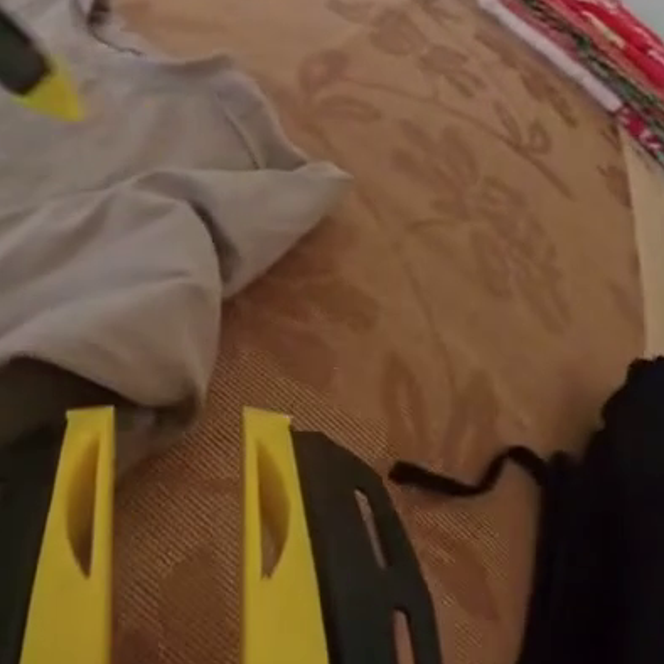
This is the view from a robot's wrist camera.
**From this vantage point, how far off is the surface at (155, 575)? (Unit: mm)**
~195 millimeters

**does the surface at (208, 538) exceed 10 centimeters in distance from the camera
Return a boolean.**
true

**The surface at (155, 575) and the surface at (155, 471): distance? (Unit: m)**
~0.053 meters

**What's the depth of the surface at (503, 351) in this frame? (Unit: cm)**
~38.7 centimeters

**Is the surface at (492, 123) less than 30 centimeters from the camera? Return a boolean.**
false

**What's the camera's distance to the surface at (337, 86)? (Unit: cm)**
~47.2 centimeters

